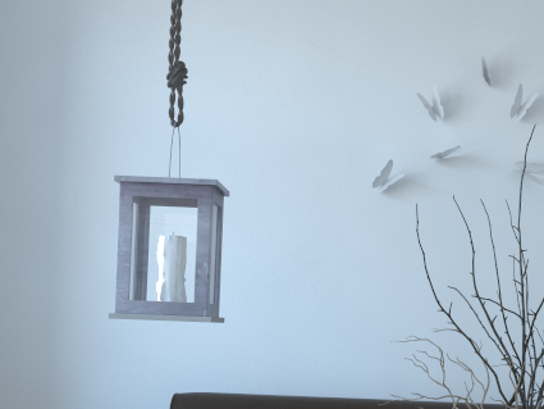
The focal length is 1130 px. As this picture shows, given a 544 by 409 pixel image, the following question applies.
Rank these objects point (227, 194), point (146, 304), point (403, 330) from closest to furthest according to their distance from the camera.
point (146, 304) → point (227, 194) → point (403, 330)

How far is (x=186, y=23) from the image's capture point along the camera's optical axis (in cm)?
405

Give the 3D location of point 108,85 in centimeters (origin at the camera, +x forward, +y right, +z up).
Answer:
(407, -56, 40)

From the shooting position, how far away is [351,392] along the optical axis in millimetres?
3831

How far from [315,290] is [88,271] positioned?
79 cm

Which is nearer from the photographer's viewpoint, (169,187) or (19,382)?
(169,187)

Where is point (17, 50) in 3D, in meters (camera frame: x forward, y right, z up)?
(4.12, -0.87, 0.52)

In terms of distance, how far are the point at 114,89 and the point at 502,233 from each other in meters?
1.43

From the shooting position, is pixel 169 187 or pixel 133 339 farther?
pixel 133 339

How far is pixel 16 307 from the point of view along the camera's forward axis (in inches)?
159

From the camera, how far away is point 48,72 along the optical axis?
410 cm

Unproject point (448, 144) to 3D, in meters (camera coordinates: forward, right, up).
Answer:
(3.88, 0.60, 0.21)

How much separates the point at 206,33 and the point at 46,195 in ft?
2.57

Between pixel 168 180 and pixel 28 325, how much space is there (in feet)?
5.34

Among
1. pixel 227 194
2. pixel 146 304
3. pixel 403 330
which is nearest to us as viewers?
pixel 146 304

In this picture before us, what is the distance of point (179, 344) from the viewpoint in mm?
3933

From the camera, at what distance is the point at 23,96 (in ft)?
13.5

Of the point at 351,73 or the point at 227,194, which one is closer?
the point at 227,194

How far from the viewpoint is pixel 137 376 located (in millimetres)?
3941

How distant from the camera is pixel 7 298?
4.03 m

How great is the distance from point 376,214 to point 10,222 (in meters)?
1.27

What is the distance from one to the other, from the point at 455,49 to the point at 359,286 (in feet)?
2.87

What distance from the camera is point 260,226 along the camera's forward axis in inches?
155
